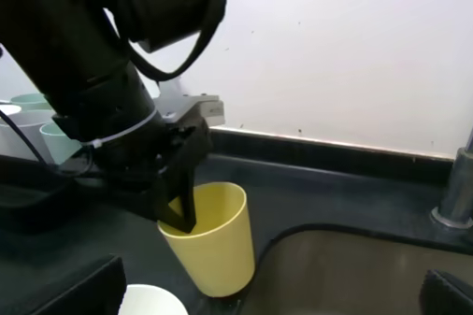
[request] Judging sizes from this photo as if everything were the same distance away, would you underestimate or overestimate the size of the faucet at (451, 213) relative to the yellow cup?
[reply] underestimate
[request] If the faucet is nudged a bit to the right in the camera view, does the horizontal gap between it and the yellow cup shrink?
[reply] no
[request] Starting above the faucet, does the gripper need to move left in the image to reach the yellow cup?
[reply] yes
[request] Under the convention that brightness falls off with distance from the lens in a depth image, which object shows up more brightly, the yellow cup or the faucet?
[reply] the yellow cup
